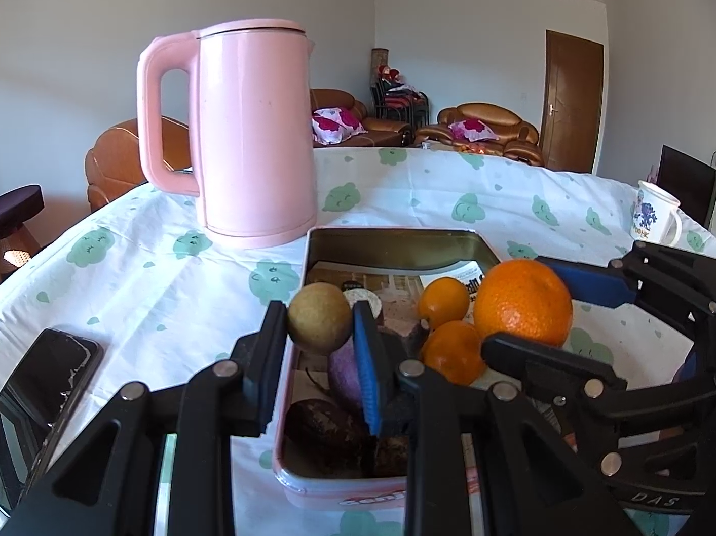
If someone claimed the pink kettle is smaller than the small brown-yellow fruit located at (320, 318), would they be in error?
[A] no
[B] yes
[B] yes
If a gradient fades the image to black at its bottom edge, which of the small brown-yellow fruit located at (320, 318) or the pink kettle would be dimmed more?
[A] the pink kettle
[B] the small brown-yellow fruit
[B] the small brown-yellow fruit
A slot cut to match the width of the pink kettle is used for the small brown-yellow fruit located at (320, 318). Is the slot too wide or too narrow for it?
[A] too wide
[B] too narrow
[A] too wide
Would a camera move just long enough to touch the small brown-yellow fruit located at (320, 318) be too short to touch the pink kettle?
[A] yes
[B] no
[A] yes
In a camera frame with z pointing forward, is the z-offset from the pink kettle to the small brown-yellow fruit located at (320, 318) positive or negative?
[A] positive
[B] negative
[B] negative
